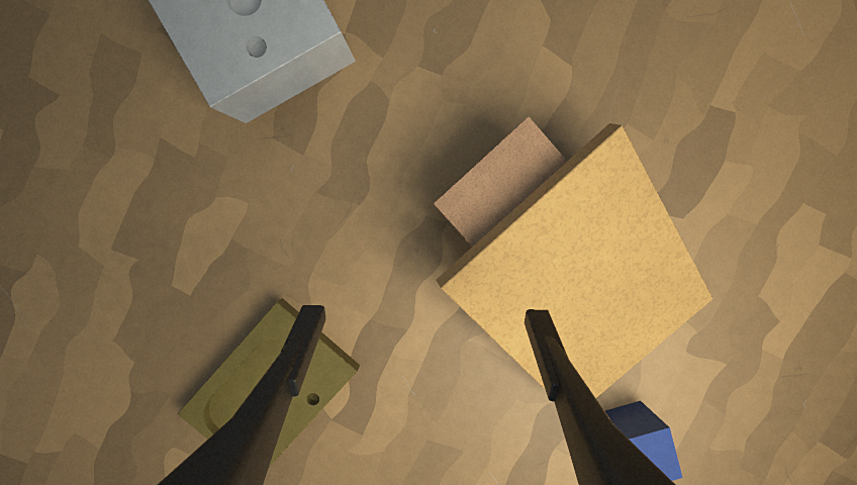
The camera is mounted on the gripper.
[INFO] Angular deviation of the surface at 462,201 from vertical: 90 degrees
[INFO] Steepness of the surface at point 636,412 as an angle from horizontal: 90 degrees
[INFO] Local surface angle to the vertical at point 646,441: 89 degrees
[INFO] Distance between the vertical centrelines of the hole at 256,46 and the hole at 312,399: 220 mm
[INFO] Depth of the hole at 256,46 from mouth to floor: 7 mm
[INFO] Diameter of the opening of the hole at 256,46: 11 mm
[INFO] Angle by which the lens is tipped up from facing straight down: 5 degrees
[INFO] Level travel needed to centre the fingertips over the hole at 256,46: 161 mm
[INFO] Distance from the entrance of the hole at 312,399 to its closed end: 7 mm
